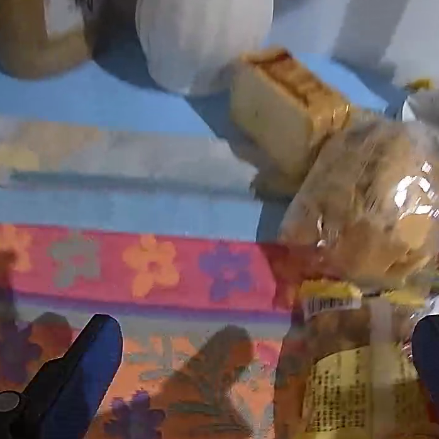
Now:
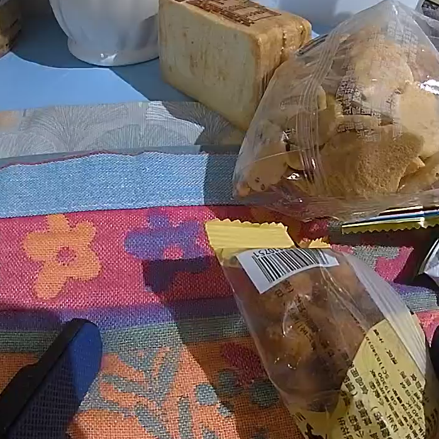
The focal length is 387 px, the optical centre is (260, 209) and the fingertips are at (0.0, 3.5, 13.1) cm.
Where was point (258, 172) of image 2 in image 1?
[297, 232]
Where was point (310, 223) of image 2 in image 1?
[327, 277]
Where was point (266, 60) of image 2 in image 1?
[317, 132]
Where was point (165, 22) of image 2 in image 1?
[239, 77]
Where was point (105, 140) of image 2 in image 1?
[181, 171]
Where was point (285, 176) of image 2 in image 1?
[316, 241]
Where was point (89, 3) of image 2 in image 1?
[174, 46]
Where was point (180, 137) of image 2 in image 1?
[241, 178]
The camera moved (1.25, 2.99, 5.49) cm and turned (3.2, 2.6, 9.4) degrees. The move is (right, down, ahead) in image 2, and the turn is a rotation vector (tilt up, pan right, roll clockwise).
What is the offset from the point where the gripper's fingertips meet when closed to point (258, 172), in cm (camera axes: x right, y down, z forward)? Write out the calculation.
Same point in image 1: (297, 232)
Lens distortion: small
Corrected for the turn = (297, 232) rotated by (-3.2, -2.6, -9.4) degrees = (285, 249)
Parallax in y = 249 − 172 = 77 px
Pixels from centre = 249 − 209 = 40 px
Depth = (focal length × move down − pixels from centre × move ahead) / parallax = (387 × 2.99 − 40 × 5.49) / 77 = (1157.13 − 219.6) / 77 = 937.53 / 77 = 12.2 cm
Right of the camera = (x − centre x) × depth / focal length = (258 − 260) × 12.2 / 387 = -0.1 cm
Down from the camera = (y − centre y) × depth / focal length = (172 − 209) × 12.2 / 387 = -1.2 cm
Offset = (right, down, depth) − fingertips = (-0.1, -1.2, 12.2) − (0.0, 3.5, 13.1) = (-0.1, -4.7, -0.9) cm
Would closing now pinch that exact spot? no
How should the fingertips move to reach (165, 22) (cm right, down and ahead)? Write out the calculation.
Same point in image 1: (239, 77)
Lens distortion: too large to triangulate
Estimated depth ≈ 17.3 cm
Right of the camera ≈ -4.8 cm
Down from the camera ≈ -9.3 cm
Offset = (right, down, depth) − fingertips = (-4.8, -9.3, 17.3) − (0.0, 3.5, 13.1) = (-4.8, -12.8, 4.2) cm
Would closing now pinch that exact spot? no
